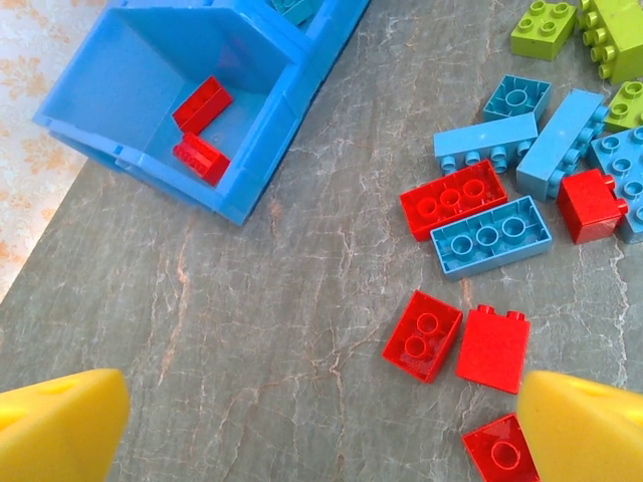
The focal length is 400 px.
On screen, must the light blue brick at <509, 233> move down or up to reach the red lego at <418, 346>? Answer: down
Which side of the frame must the light blue brick at <509, 233> be shifted toward so it is in line with the gripper? Answer: left
Which side of the jaws is the red lego at <418, 346> on in the picture, left or right? Answer: right
